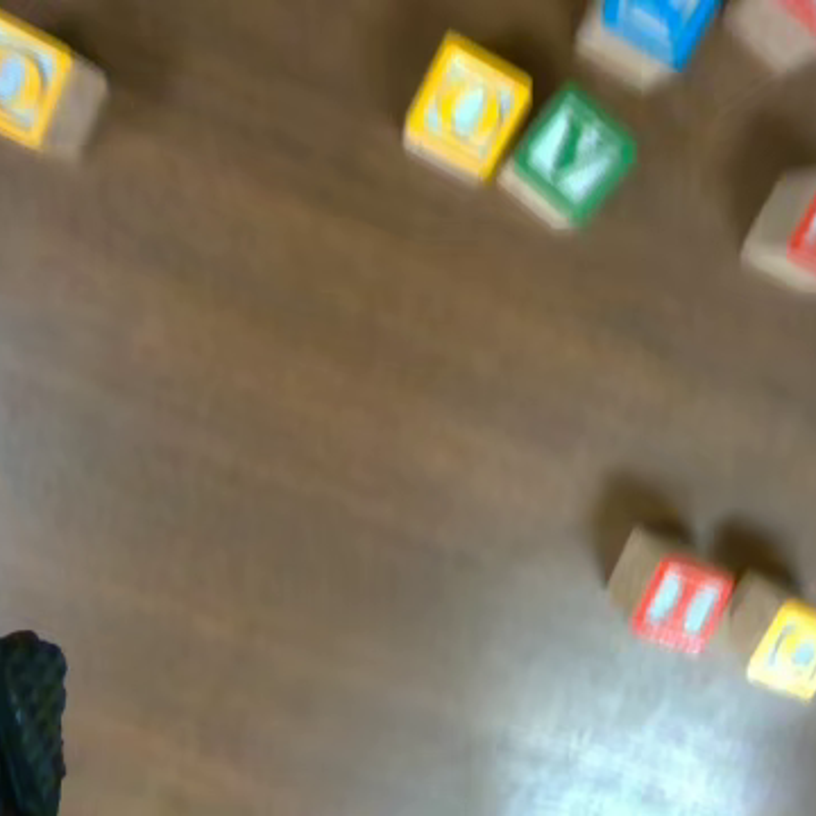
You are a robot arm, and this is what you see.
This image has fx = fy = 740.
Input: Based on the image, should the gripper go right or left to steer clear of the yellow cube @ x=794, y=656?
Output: Left
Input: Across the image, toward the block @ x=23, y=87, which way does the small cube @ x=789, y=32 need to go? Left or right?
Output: Left
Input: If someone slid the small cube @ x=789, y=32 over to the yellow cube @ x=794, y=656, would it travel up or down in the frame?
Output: Down
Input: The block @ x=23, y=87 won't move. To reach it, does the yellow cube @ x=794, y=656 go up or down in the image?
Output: Up
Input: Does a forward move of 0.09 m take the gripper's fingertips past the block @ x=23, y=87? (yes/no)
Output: No
